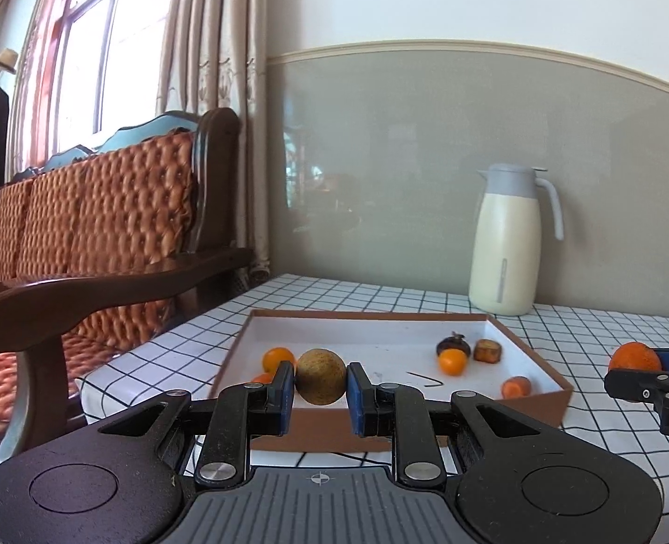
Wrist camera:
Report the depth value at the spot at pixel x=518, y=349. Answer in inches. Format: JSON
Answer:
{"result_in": 14.9}
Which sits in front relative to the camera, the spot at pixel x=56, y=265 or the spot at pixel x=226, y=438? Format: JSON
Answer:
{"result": "spot at pixel x=226, y=438"}
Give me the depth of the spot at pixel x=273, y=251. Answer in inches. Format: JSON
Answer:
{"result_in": 35.7}
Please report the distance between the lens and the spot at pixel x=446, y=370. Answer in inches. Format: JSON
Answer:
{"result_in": 15.4}
